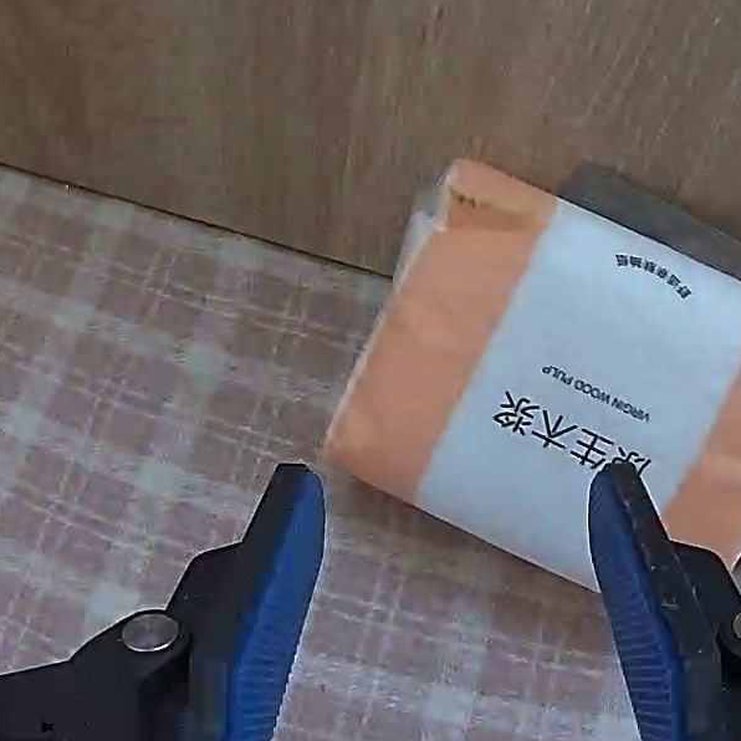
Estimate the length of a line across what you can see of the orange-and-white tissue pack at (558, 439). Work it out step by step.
Actual size ≈ 8.3 cm
Edges: (507, 550), (652, 240)
Size in pixels = √((652 − 507)² + (550 − 240)²) = 342 px
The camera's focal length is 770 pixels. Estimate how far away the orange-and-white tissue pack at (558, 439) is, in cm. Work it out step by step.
Distance = focal length × actual size / size in pixels = 770 × 8.3 / 342 = 18.7 cm
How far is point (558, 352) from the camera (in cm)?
17.4
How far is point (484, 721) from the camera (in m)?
0.185
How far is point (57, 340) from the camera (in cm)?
22.2
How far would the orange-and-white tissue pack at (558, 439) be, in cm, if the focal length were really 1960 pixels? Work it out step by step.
Distance = focal length × actual size / size in pixels = 1960 × 8.3 / 342 = 47.6 cm
